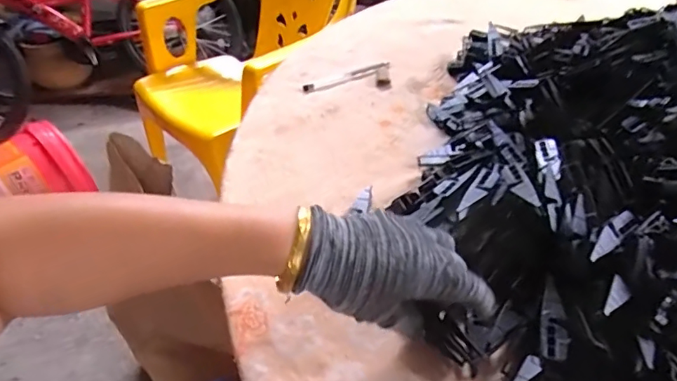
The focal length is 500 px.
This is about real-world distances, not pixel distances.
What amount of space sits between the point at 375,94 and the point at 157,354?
2.630 feet

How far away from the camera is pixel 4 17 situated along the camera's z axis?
68.52 inches

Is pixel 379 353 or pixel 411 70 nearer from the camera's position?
pixel 379 353

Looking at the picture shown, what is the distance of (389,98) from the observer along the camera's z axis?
61.5 centimetres

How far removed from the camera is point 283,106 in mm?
600

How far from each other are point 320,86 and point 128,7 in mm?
1609

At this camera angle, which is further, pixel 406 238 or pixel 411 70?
pixel 411 70

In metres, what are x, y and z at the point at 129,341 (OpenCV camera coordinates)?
(-0.464, 0.336, 1.117)

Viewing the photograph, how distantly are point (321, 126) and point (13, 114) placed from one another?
5.606 ft

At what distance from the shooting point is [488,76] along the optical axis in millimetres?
597

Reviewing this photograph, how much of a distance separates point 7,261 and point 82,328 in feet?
3.522

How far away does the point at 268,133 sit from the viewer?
1.842 feet

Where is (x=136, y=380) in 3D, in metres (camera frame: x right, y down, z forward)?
(-0.449, 0.421, 1.114)

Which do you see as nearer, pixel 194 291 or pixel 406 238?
pixel 406 238

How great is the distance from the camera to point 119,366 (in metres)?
1.160

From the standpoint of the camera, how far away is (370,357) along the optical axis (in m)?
0.361

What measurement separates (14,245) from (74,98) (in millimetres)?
1911

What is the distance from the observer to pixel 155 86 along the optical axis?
1.417 meters

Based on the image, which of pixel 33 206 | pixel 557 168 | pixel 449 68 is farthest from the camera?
pixel 449 68

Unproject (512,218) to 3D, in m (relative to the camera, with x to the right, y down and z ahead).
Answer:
(0.142, 0.023, 0.411)

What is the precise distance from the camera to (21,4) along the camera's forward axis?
1741 millimetres

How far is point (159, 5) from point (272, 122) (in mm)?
1015

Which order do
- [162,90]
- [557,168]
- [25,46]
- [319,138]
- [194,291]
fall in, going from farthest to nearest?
1. [25,46]
2. [162,90]
3. [194,291]
4. [319,138]
5. [557,168]
